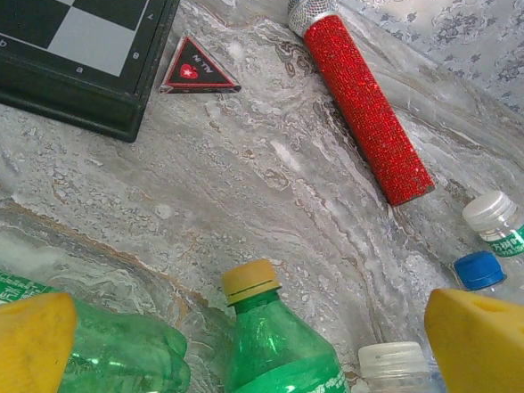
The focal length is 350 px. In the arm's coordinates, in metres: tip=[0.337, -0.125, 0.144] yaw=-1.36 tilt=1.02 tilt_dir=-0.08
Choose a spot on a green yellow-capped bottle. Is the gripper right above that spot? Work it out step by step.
Green yellow-capped bottle: at (261, 323)
Spot straight below the gripper: (170, 335)
Error right in the picture ≈ 0.046 m
Error up in the picture ≈ 0.009 m
Picture right, in the arm's axes = (cos(yaw), sin(yaw)) = (cos(-1.36), sin(-1.36)) = (0.209, -0.978)
Picture up, in the arm's axes = (-sin(yaw), cos(yaw)) = (0.978, 0.209)
Move = error right × picture right + error up × picture up = 0.046 × (0.209, -0.978) + 0.009 × (0.978, 0.209) = (0.018, -0.043) m
Target = tip + move = (0.337, -0.125) + (0.018, -0.043) = (0.355, -0.168) m
Length of the move = √(0.018² + (-0.043)²) = 0.047 m
Lined up (within 0.02 m)? 0.047 ≥ 0.02, so no
